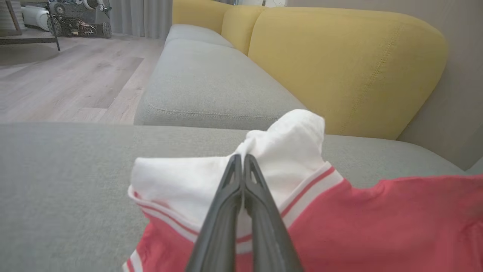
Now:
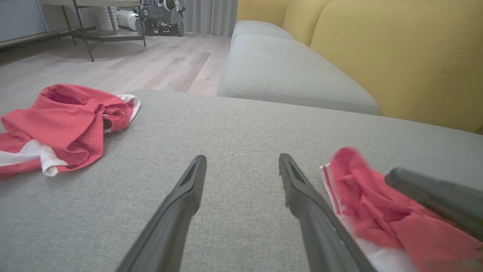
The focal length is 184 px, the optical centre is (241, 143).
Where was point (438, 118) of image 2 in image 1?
[367, 128]
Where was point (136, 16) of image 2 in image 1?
[47, 13]
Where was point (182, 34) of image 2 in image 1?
[109, 36]
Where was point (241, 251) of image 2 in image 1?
out of view
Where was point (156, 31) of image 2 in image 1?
[75, 32]
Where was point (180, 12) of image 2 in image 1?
[105, 11]
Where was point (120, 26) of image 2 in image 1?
[27, 25]
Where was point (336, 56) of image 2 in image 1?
[272, 65]
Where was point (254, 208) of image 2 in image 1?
out of view
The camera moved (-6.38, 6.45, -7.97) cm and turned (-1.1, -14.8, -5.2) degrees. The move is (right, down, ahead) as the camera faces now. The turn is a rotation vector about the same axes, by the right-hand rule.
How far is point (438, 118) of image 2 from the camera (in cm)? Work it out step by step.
Same point in image 1: (367, 128)
Lens distortion: too large to triangulate
Depth by eye ≈ 54.7 cm
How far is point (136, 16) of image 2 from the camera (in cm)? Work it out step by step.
Same point in image 1: (47, 13)
Lens distortion: too large to triangulate
Depth by eye ≈ 262.8 cm
